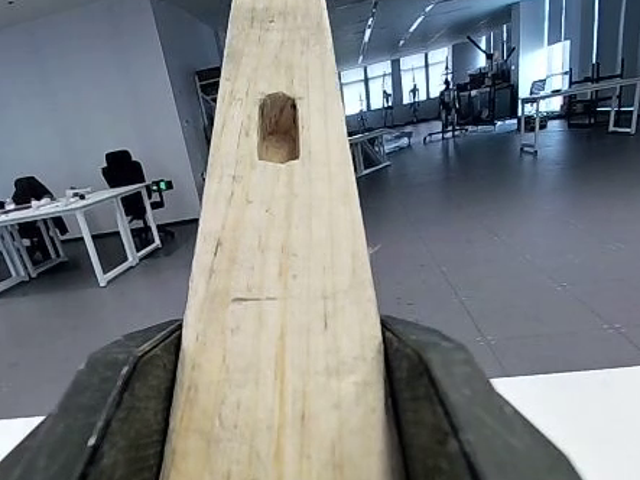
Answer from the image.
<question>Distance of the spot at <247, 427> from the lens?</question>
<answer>0.072 metres</answer>
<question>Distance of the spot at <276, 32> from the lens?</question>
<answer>0.147 metres</answer>
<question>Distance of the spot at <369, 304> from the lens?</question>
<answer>0.089 metres</answer>
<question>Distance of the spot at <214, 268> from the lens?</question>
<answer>0.095 metres</answer>
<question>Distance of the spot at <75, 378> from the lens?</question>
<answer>0.065 metres</answer>
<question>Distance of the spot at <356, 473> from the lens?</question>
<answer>0.067 metres</answer>
